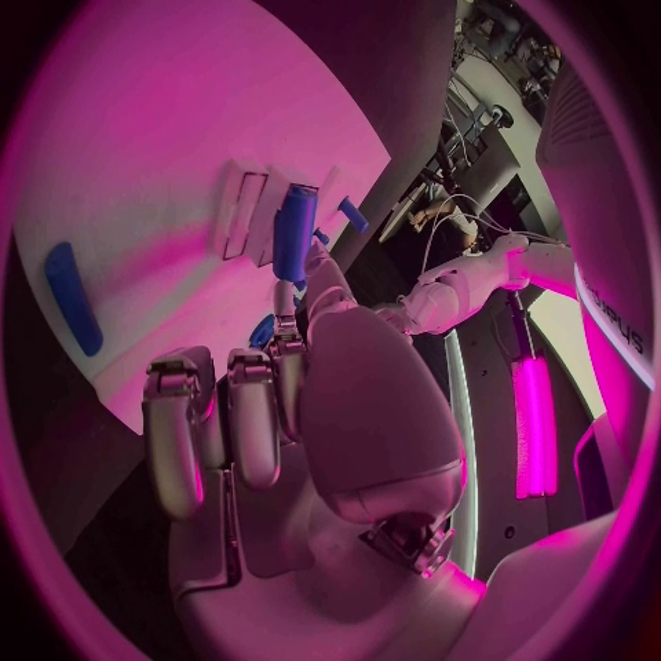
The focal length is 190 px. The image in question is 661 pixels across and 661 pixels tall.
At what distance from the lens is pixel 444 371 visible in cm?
216.1

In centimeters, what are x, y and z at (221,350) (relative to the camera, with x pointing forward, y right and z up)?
(24.5, -15.3, -2.5)

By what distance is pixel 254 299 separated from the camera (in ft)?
0.761

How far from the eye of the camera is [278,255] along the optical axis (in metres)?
0.142

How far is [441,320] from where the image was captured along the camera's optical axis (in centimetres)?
33.2

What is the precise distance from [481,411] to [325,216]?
88.38 inches

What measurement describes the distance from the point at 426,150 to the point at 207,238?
0.559 m

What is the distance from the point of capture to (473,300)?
0.340 metres

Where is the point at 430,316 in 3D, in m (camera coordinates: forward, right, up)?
(0.327, 0.204, 0.021)

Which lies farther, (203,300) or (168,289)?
(203,300)

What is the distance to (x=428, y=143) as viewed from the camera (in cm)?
34.2

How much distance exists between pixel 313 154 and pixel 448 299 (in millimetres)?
336

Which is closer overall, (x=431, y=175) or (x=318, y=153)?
(x=318, y=153)

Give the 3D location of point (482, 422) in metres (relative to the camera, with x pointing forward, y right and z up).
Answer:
(1.408, 1.619, -0.765)

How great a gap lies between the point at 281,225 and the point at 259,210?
2.0 centimetres

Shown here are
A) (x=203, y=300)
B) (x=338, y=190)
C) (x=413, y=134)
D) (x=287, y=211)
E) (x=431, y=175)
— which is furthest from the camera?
(x=431, y=175)

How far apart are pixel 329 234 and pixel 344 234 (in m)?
0.118

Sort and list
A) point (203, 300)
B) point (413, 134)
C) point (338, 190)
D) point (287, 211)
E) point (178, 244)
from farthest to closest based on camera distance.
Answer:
point (413, 134) > point (338, 190) > point (203, 300) > point (287, 211) > point (178, 244)

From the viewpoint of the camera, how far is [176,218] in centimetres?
7.5

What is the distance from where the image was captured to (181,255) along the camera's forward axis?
0.093 m

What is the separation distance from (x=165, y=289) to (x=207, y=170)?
6.9cm

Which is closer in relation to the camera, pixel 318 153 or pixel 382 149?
pixel 318 153

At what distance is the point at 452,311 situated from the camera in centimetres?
32.9
